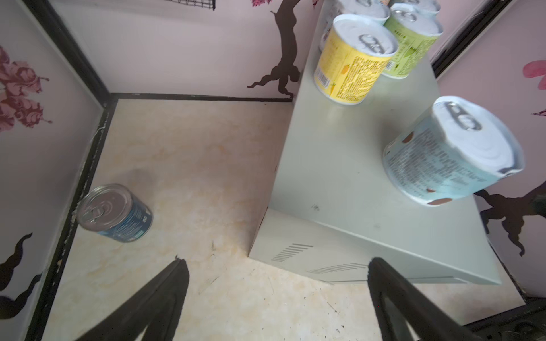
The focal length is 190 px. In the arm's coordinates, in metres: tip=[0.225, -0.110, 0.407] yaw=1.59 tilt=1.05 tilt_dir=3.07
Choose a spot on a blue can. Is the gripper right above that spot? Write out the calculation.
Blue can: pixel (112, 213)
Where the gripper would land: (246, 290)
Offset right in the image ≈ -0.257 m
Offset up in the image ≈ 0.110 m
Image right, in the arm's axes = (cos(yaw), sin(yaw)) = (cos(1.59), sin(1.59)) = (-0.019, 1.000)
Image up, in the arm's axes = (-sin(yaw), cos(yaw)) = (-1.000, -0.019)
Move = offset right × image right + offset up × image up = -0.257 × (-0.019, 1.000) + 0.110 × (-1.000, -0.019) = (-0.105, -0.259) m
New position = tip + move = (0.225, -0.110) + (-0.105, -0.259) = (0.120, -0.369) m
Length of the move = √((-0.105)² + (-0.259)²) = 0.279 m
Lined up (within 0.02 m)? 0.279 ≥ 0.02, so no
